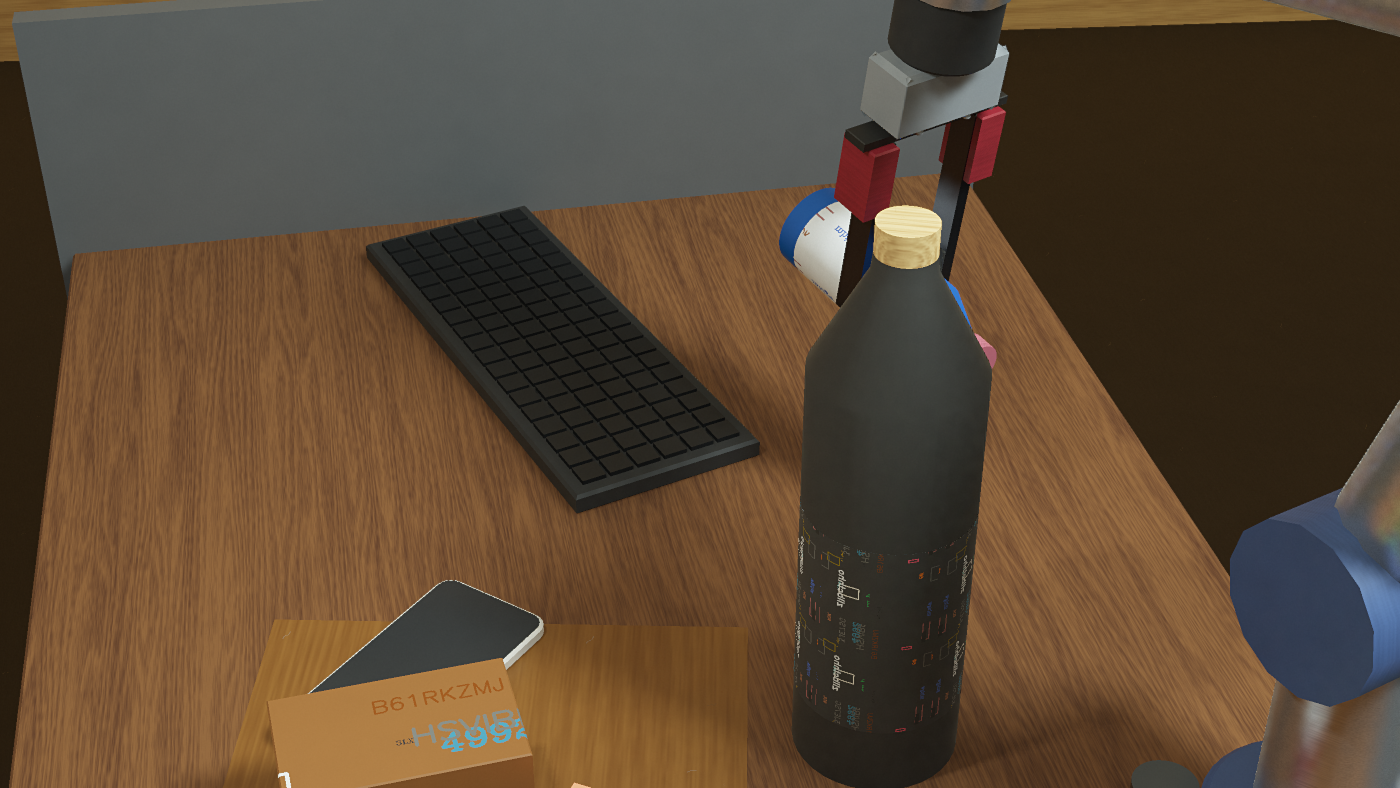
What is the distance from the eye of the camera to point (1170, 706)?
109.2 centimetres

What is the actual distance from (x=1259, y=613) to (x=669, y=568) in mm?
396

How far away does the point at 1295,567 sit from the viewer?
2.855ft

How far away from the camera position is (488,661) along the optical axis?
1002mm

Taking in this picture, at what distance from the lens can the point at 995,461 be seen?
4.204 ft

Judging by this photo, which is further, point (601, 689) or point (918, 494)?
point (601, 689)

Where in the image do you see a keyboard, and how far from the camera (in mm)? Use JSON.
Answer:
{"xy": [560, 358], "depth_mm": 1350}

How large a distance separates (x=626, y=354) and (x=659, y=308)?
92 millimetres

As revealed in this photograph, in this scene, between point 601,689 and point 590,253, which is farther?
point 590,253

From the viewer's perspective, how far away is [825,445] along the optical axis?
3.077 ft

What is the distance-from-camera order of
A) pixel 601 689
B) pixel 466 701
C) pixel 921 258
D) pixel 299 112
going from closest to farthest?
pixel 921 258 → pixel 466 701 → pixel 601 689 → pixel 299 112

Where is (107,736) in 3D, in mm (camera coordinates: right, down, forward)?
(-316, 183, 1071)

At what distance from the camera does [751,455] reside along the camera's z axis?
128.1 cm

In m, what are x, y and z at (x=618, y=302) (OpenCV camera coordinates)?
(-0.058, -0.065, 1.417)

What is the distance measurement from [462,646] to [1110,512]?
40.9 cm

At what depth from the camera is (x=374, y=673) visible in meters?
1.100

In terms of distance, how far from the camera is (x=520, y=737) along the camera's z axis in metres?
0.957

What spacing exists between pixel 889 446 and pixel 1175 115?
241.9 cm
